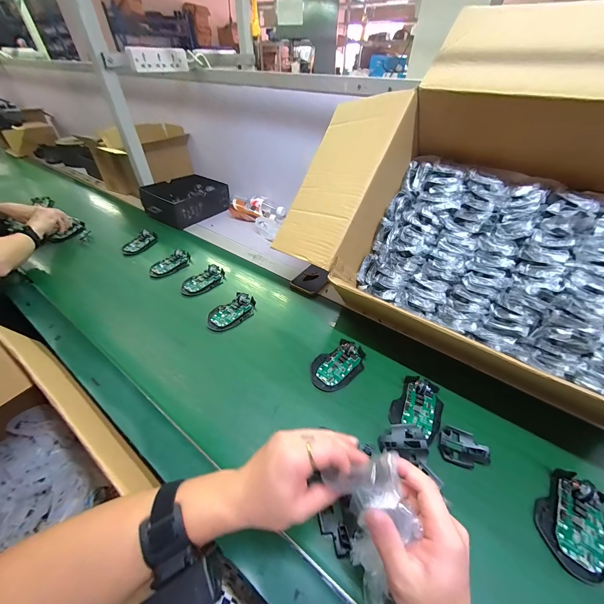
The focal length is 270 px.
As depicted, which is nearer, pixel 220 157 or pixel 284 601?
pixel 284 601

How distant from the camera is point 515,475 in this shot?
36.9 centimetres

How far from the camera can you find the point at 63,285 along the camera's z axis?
681 mm

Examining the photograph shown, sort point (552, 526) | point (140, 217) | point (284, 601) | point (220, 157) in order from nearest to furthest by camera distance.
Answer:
1. point (284, 601)
2. point (552, 526)
3. point (220, 157)
4. point (140, 217)

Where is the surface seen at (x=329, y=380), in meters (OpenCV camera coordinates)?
(0.048, 0.140, 0.471)

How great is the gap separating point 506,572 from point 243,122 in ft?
3.660

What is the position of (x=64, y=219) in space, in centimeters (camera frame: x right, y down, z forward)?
(-71.8, -25.0, 80.1)

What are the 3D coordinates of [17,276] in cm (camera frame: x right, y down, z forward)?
(-72.2, -6.4, 67.3)

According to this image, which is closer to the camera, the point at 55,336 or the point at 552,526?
the point at 552,526

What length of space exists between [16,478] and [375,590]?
2.456 feet

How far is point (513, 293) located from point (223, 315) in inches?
22.18

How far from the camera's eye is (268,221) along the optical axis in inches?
34.22

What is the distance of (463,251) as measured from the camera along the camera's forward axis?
1.704 feet

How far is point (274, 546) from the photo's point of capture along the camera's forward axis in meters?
0.314

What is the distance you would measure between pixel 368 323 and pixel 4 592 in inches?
28.20

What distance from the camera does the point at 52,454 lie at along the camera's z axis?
602mm

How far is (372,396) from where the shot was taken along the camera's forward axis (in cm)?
45.7

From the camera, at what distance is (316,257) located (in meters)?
0.485

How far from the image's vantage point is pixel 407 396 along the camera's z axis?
1.473 feet

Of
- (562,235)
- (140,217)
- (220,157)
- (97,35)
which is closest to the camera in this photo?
(562,235)

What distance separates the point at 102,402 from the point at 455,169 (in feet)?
2.560

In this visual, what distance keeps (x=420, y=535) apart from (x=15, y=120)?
116.1cm

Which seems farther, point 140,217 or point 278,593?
point 140,217
